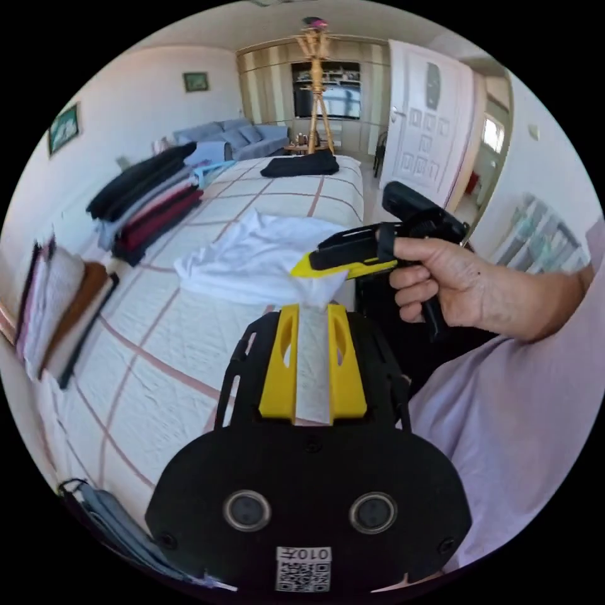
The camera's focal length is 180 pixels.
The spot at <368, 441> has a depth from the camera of 4.6 cm.
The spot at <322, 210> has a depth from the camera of 44.2 cm.
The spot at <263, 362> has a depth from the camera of 8.0 cm.
